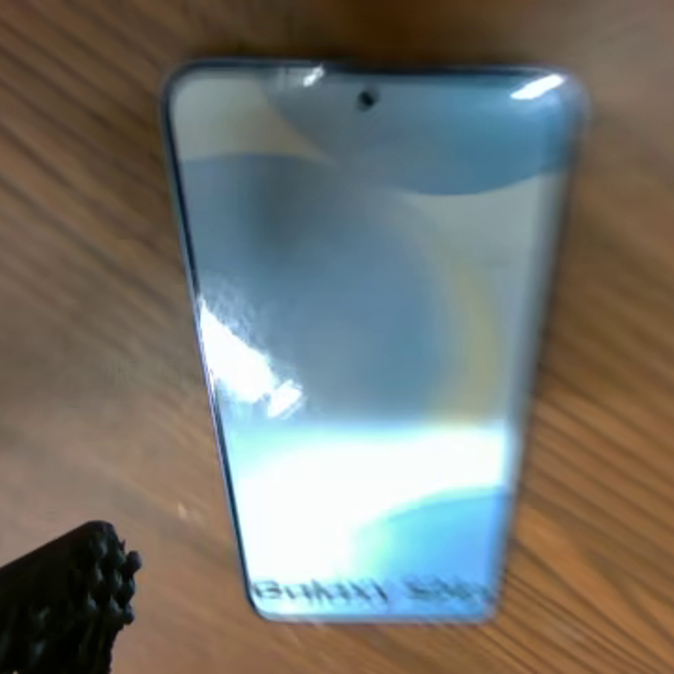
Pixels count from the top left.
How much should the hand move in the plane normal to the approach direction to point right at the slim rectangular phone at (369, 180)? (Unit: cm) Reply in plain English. The sideways and vertical offset from the gripper's axis to the slim rectangular phone at (369, 180) is 1 centimeter left and 5 centimeters up.
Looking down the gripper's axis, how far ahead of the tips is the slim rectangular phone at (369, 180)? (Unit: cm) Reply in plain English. The remaining forward travel before the fingers are even with the slim rectangular phone at (369, 180) is 5 centimeters.
